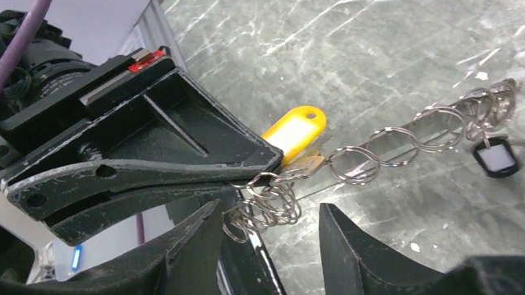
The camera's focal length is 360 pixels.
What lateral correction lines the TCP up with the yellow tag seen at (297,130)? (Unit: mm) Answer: 12 millimeters to the right
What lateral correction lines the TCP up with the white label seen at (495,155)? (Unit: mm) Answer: 155 millimeters to the right
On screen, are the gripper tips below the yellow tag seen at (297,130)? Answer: yes
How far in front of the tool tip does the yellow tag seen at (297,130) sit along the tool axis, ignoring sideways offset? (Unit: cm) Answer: roughly 4.9 centimeters
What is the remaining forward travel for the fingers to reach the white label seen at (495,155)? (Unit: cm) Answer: roughly 8.7 centimeters
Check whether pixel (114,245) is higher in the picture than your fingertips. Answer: no
